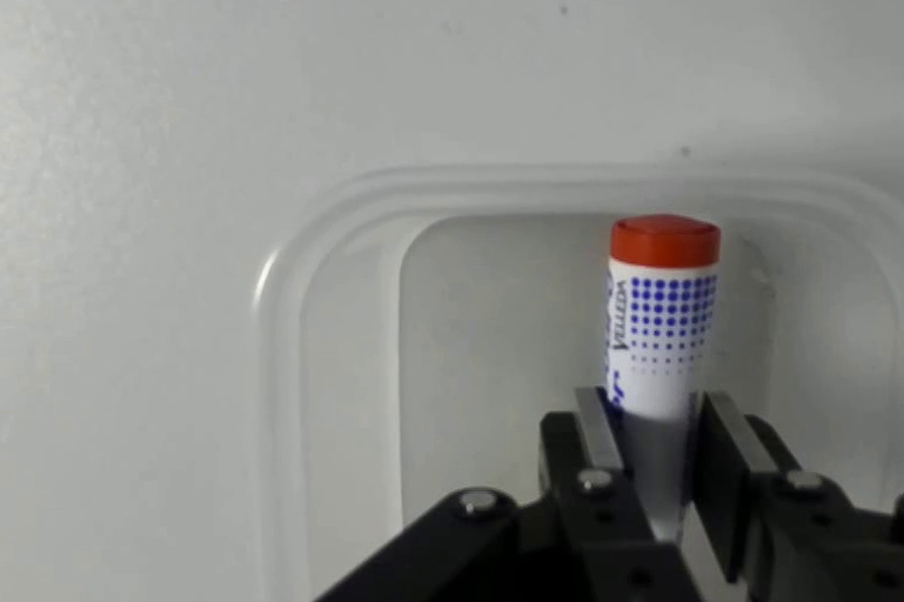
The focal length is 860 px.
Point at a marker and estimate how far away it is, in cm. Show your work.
Position in the image: (664, 246)
Edge pixels: (605, 373), (700, 380)
Span in pixels = √((700 - 605)² + (380 - 373)²) = 95 px
Real span ≈ 1.8 cm
Distance = focal length · real span / span in pixels = 860 · 1.8 / 95 = 16.3 cm
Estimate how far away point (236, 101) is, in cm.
18.4
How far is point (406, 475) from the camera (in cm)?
20.6
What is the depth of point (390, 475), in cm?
20.6
